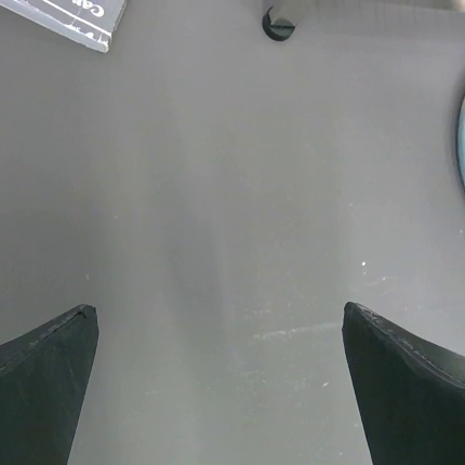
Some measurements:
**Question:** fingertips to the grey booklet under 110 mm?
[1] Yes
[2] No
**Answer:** [2] No

